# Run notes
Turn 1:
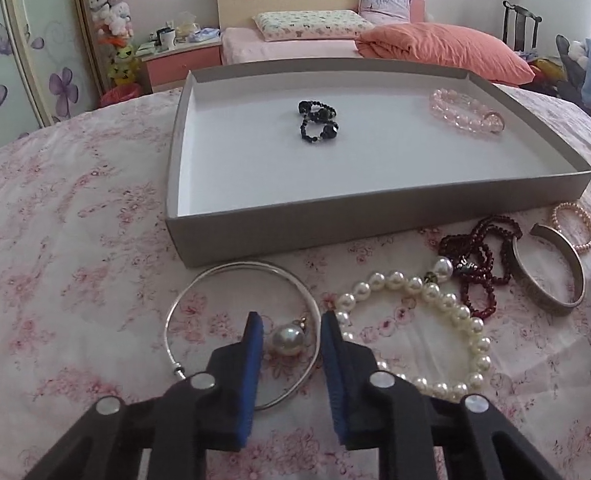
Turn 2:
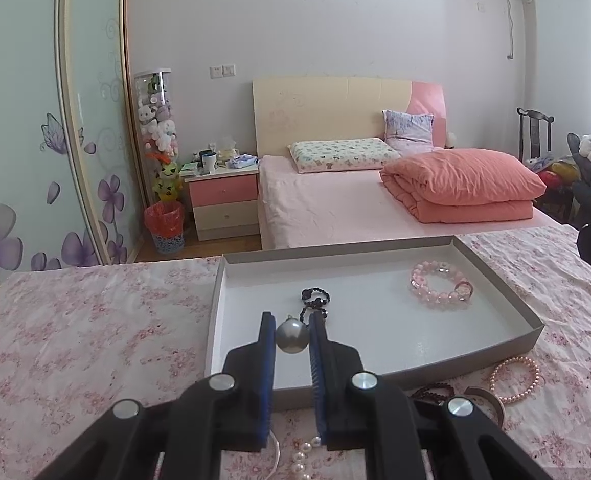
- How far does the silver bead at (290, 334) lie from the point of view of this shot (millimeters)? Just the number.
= 121
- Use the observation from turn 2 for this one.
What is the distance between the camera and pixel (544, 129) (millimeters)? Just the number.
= 1948
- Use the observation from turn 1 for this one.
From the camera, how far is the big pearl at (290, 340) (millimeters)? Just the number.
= 121
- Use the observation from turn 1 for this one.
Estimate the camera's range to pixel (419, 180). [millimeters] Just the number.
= 200
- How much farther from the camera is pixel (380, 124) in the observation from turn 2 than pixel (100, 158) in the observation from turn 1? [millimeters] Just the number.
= 1937
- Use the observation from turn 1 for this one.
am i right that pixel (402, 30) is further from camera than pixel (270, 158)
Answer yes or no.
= yes
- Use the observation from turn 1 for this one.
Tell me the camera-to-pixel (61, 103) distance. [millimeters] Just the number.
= 1166
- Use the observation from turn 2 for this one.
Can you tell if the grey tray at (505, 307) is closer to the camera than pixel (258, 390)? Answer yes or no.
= no
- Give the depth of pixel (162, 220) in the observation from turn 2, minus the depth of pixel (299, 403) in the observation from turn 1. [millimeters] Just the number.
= 1686
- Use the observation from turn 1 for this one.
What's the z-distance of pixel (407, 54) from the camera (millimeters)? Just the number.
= 956
